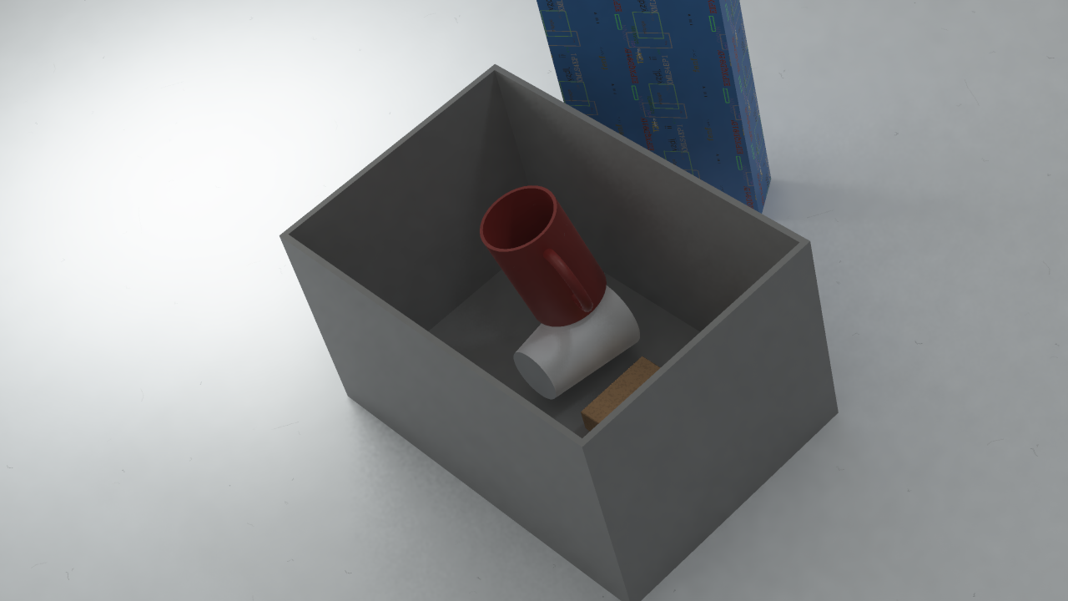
Tell me the distance from the viewpoint to the mug at column 544, row 261.

6.0 feet

Taking 5 feet as the threshold, is the cup at column 576, row 347 beyond it from the camera? Reply YES or NO.

YES

distance from camera to the point at column 951, row 321?

6.2 feet

